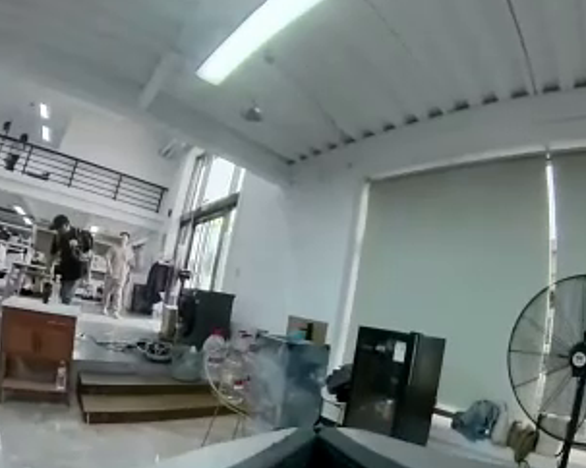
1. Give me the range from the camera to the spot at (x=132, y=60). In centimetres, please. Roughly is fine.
232 cm
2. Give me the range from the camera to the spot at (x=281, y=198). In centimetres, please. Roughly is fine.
405 cm
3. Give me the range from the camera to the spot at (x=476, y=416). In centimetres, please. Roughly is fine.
155 cm
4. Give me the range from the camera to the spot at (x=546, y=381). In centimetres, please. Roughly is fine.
135 cm
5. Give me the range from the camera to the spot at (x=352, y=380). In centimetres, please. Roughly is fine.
157 cm
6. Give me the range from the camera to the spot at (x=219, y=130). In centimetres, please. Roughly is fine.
329 cm
